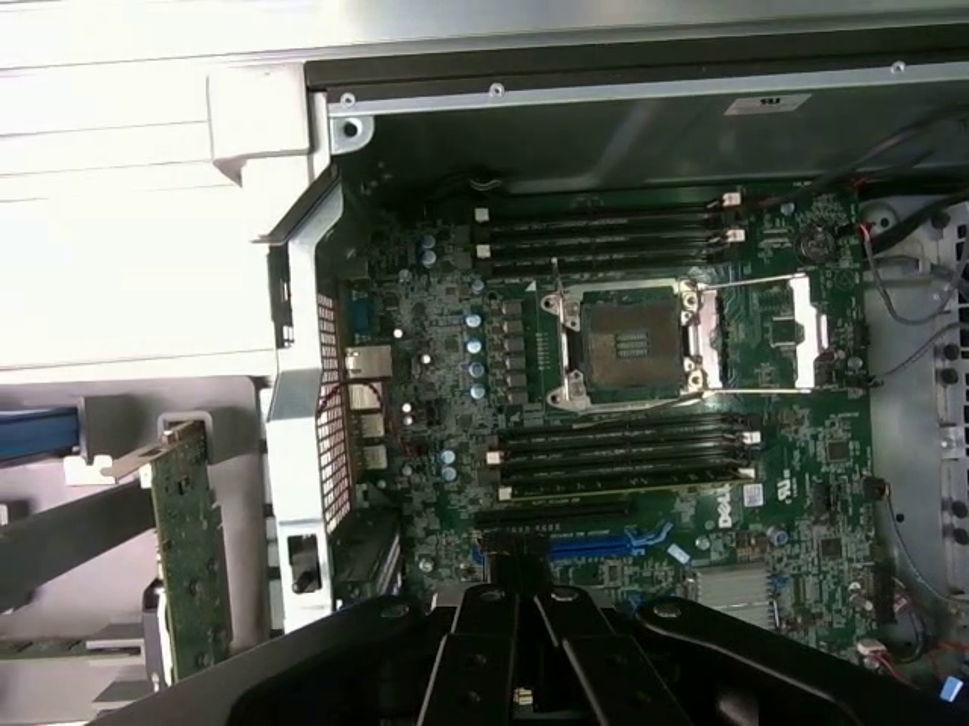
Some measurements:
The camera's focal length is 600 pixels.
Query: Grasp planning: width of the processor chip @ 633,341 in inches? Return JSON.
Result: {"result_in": 2.3}
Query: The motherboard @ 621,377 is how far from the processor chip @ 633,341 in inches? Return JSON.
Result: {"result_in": 0.9}
